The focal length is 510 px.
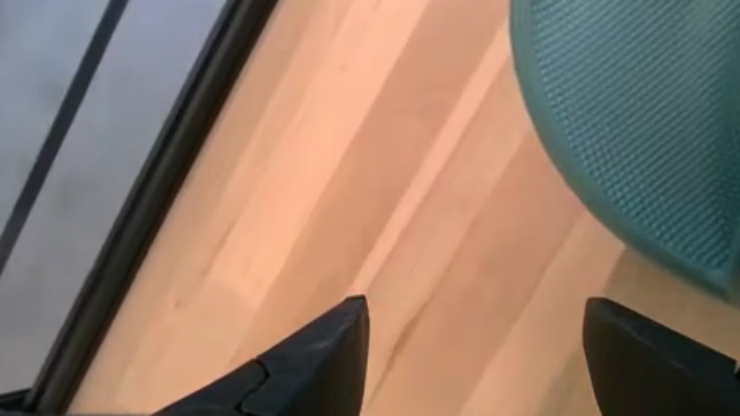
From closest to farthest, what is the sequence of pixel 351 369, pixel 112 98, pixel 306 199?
pixel 351 369, pixel 306 199, pixel 112 98

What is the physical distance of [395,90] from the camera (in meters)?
0.316

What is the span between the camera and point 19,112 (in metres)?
1.747

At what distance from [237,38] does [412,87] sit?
128mm

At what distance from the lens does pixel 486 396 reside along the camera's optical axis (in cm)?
27.0

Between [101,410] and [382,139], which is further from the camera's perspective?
[101,410]

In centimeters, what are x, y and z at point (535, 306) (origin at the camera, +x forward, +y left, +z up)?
(26.7, -9.0, -5.3)

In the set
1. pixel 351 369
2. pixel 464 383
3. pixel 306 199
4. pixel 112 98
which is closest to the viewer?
pixel 351 369

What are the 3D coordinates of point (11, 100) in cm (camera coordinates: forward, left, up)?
(176.4, 113.8, 34.2)

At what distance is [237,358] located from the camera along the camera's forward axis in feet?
1.091

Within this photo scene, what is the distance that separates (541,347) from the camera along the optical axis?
26.3 centimetres

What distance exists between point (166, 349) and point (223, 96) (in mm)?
176

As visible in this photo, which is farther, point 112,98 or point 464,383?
point 112,98

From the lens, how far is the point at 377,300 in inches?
11.88

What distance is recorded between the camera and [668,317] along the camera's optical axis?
241 mm

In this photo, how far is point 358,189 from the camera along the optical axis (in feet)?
1.038

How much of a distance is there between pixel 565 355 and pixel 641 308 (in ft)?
0.151

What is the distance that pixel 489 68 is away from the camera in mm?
295

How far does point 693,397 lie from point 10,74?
2135 mm

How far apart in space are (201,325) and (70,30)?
169.6cm

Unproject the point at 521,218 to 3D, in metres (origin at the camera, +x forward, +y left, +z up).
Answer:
(0.277, -0.084, -0.006)

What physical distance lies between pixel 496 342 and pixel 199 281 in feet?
0.658

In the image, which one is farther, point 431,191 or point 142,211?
point 142,211
